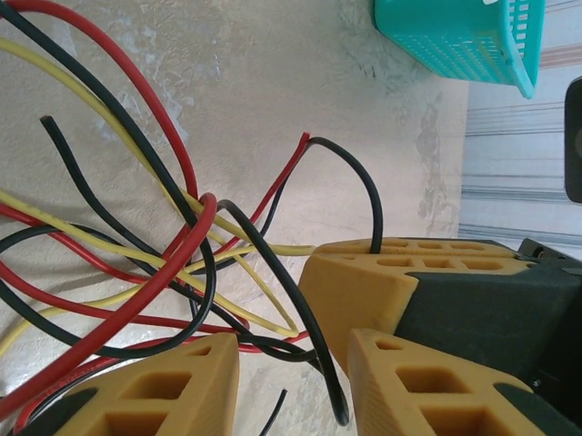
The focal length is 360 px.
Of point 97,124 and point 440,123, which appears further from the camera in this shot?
point 440,123

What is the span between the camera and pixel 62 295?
5.19 inches

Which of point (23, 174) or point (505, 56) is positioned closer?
point (23, 174)

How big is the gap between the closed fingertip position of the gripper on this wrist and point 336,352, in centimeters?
1.5

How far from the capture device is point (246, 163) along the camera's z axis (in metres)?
0.202

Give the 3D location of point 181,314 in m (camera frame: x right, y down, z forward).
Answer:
(-0.053, 0.049, 0.175)

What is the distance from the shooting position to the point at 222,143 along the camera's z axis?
186 mm

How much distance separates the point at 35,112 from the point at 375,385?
13.4 cm

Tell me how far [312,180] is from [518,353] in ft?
0.604

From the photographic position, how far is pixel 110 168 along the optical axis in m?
0.141

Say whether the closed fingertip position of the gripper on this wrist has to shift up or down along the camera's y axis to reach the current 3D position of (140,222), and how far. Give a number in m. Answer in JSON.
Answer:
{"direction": "up", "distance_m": 0.031}

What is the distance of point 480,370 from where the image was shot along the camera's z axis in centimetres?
6.8

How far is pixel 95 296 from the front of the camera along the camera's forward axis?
14.1cm

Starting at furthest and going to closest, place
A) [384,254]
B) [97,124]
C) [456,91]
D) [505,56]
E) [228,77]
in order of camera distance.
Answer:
[456,91] > [505,56] > [228,77] > [97,124] > [384,254]

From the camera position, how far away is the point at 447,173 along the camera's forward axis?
0.533 metres

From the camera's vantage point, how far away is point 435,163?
0.480 m

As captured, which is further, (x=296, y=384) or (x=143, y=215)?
(x=296, y=384)

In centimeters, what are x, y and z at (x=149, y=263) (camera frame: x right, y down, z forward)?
(-5.9, 2.1, 15.1)

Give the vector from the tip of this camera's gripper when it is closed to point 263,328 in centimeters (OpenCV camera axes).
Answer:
(-1.6, 3.8, 13.2)

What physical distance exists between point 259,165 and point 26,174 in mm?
117

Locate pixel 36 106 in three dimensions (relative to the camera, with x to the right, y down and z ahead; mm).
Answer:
(-86, -37, 120)

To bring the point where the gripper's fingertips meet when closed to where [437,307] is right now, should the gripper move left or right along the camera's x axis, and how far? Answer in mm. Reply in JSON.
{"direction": "right", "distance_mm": 36}

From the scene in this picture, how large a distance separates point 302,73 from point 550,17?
1.913ft

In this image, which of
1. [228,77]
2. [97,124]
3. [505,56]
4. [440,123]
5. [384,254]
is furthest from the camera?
[440,123]

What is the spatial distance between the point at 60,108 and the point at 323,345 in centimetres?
12.1

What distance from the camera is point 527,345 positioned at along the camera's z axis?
0.083 m
